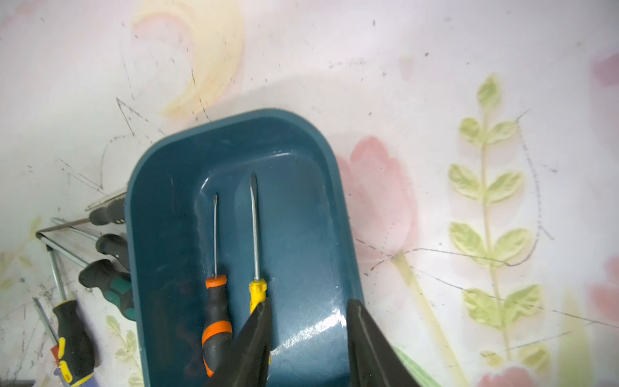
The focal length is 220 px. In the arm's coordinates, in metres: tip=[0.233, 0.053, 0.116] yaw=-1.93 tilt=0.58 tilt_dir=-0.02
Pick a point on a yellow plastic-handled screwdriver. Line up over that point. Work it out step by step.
Yellow plastic-handled screwdriver: at (259, 284)
Spot straight below the gripper: (332, 259)
Gap right in the picture: about -0.066 m
Gap up in the picture: about -0.023 m
Picture right, in the arm's axes = (cos(yaw), sin(yaw)) = (cos(-1.93), sin(-1.93)) = (-0.352, -0.936)
Picture up, in the arm's axes = (-sin(yaw), cos(yaw)) = (0.936, -0.352)
Move = gap right * picture right + gap up * picture up = -0.066 * (-0.352, -0.936) + (-0.023) * (0.936, -0.352) = (0.002, 0.070) m
Goal = tip + move = (0.233, 0.053) + (0.002, 0.070) = (0.235, 0.123) m
Length of the move = sqrt(0.002^2 + 0.070^2) = 0.070 m
Lined up already (within 0.02 m)? 0.070 >= 0.02, so no
